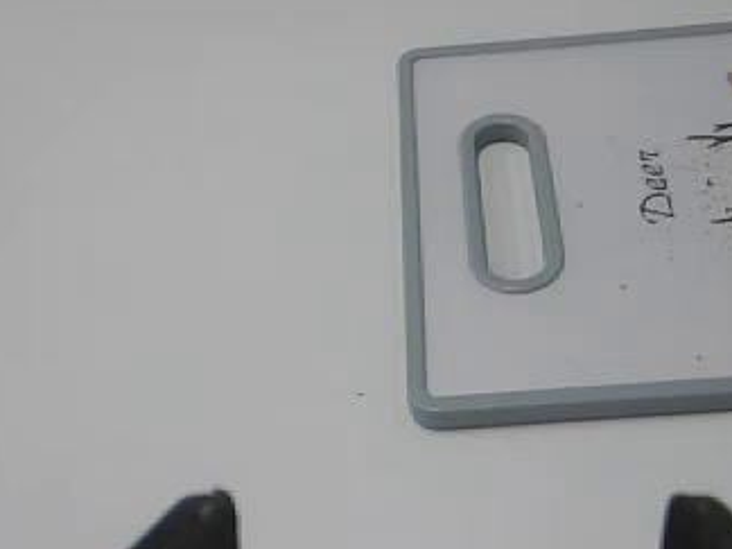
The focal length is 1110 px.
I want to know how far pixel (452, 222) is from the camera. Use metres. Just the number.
0.481
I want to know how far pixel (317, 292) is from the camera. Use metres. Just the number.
0.469
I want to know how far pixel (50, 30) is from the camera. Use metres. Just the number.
0.623
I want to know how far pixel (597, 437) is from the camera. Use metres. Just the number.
0.405
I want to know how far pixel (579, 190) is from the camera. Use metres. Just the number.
0.485
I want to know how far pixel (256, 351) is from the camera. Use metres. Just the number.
0.451
